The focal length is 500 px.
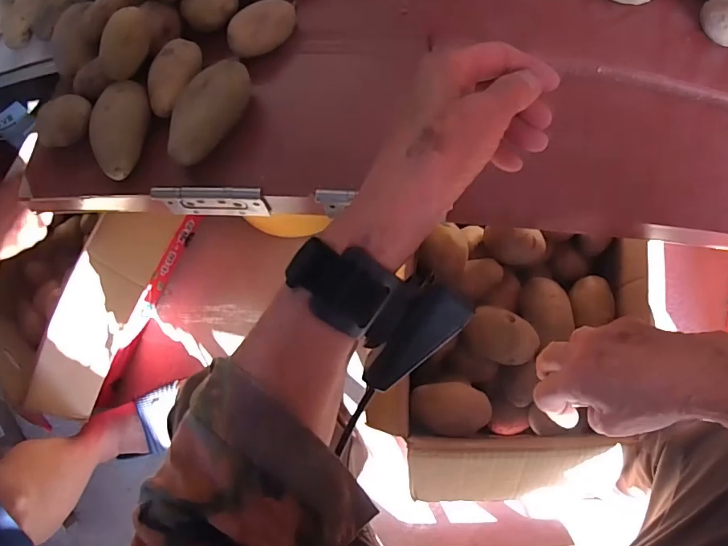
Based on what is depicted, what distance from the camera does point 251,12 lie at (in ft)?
1.240

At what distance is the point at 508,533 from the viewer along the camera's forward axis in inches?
25.55

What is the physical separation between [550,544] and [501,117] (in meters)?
0.668

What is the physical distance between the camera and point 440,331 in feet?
0.830

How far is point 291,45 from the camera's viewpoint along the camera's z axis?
1.393ft

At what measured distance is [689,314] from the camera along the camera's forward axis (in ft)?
2.249

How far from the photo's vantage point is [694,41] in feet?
1.273

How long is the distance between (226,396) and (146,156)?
254 mm

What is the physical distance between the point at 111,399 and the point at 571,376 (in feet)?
2.278

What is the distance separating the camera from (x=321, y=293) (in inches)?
8.79

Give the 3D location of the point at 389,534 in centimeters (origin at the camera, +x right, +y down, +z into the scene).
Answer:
(1.5, 38.8, 67.3)

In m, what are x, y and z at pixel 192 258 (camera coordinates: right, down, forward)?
(-0.293, -0.026, 0.796)

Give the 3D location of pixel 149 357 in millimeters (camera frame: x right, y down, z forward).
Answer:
(-362, 126, 750)

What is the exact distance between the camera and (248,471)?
21.2 centimetres

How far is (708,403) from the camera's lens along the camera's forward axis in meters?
0.215

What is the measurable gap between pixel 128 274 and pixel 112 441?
247 mm
